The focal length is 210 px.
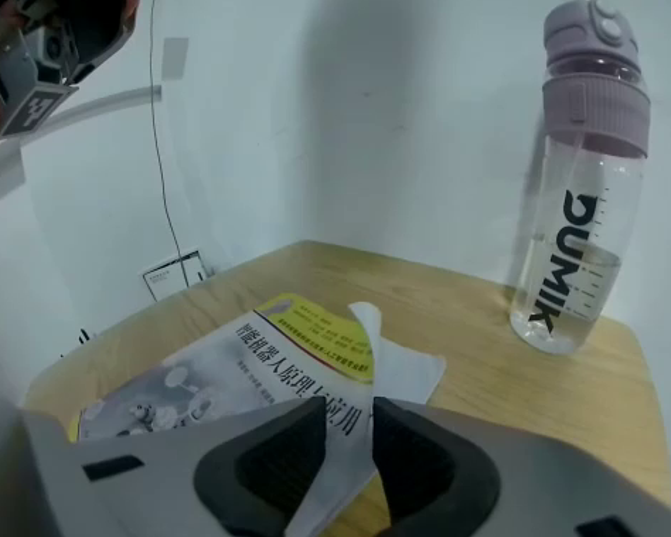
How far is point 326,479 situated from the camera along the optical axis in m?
0.079

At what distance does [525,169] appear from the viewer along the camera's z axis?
0.588 feet

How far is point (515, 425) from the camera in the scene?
88mm

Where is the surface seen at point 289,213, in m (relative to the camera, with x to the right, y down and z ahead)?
(-0.114, -0.137, 0.523)

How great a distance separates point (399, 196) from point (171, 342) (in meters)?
0.361

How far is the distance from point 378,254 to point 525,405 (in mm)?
311

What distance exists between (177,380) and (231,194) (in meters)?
0.724

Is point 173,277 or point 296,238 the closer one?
point 296,238

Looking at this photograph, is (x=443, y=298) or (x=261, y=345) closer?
(x=261, y=345)

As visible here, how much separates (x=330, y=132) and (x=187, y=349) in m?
0.380

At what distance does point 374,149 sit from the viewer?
0.306m

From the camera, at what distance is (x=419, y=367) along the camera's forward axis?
0.418 ft

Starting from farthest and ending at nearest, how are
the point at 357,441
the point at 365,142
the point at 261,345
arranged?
1. the point at 365,142
2. the point at 261,345
3. the point at 357,441

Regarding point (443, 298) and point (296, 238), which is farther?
point (296, 238)

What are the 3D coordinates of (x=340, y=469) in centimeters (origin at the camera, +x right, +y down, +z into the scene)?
(0.1, 10.3, 8.3)

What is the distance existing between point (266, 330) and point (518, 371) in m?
0.220

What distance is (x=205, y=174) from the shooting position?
828 mm

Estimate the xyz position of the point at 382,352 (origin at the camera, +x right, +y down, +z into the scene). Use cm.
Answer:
(3.5, 6.1, 14.7)

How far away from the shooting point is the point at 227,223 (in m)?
0.851

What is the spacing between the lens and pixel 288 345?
6.57 inches

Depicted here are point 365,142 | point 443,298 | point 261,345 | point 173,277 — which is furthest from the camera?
point 173,277

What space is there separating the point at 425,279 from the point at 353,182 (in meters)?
0.205

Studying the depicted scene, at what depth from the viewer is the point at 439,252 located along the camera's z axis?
11.69 inches
